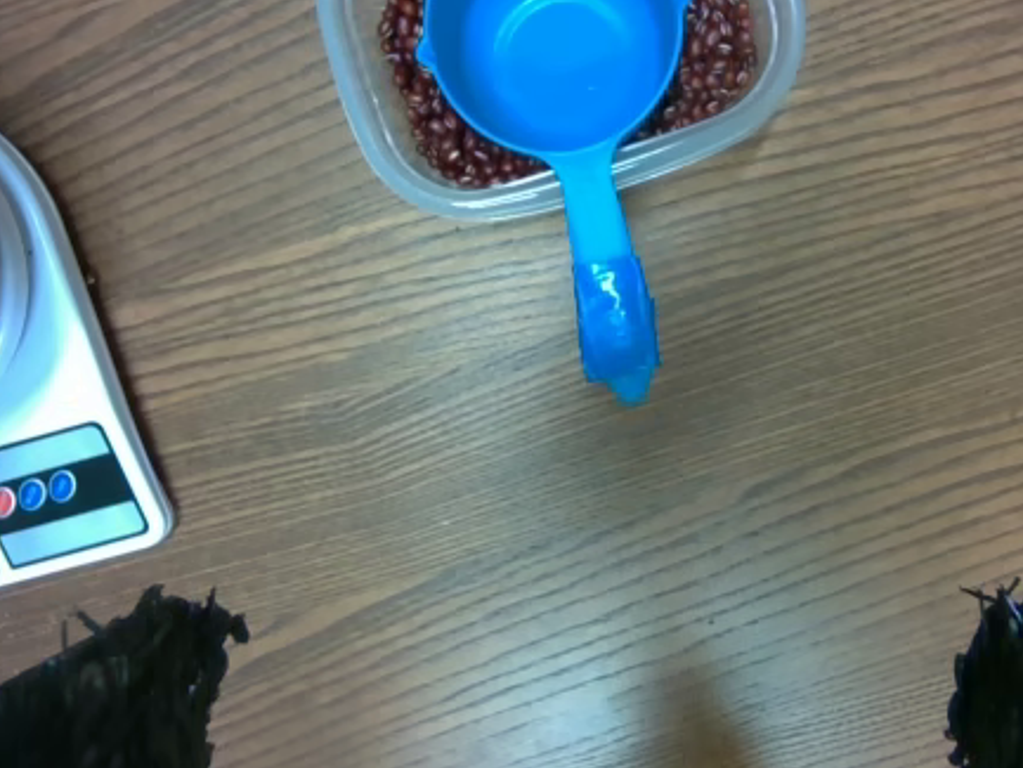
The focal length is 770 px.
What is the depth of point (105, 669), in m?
0.073
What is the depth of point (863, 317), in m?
0.343
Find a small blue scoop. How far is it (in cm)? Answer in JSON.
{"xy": [556, 10], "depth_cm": 29.1}
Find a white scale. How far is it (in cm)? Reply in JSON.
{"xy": [17, 495], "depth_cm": 33.6}
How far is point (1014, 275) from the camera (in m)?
0.340
